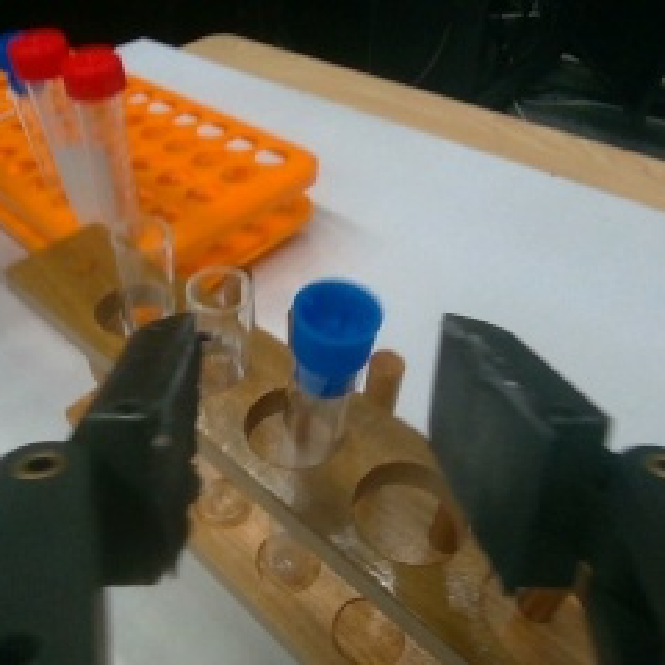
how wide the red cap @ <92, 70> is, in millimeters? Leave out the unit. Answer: 19
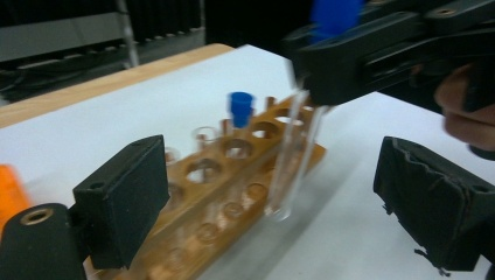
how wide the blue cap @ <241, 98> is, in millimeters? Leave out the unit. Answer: 13
